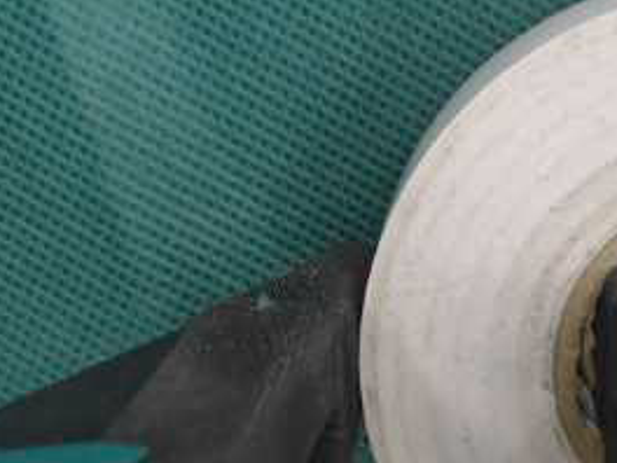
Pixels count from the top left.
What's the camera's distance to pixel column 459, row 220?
Roughly 14.1 cm.
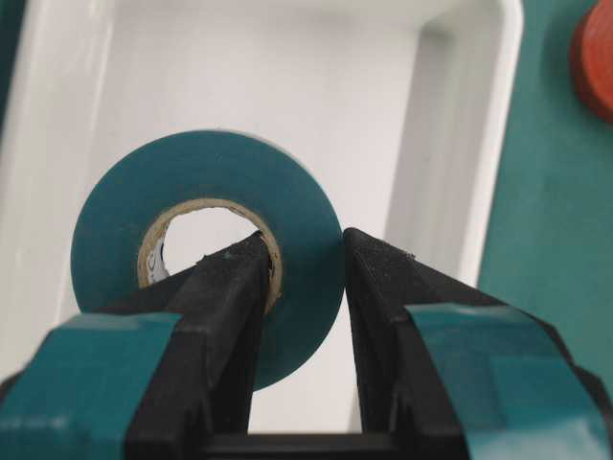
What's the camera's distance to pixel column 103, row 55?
Roughly 32.0 cm.
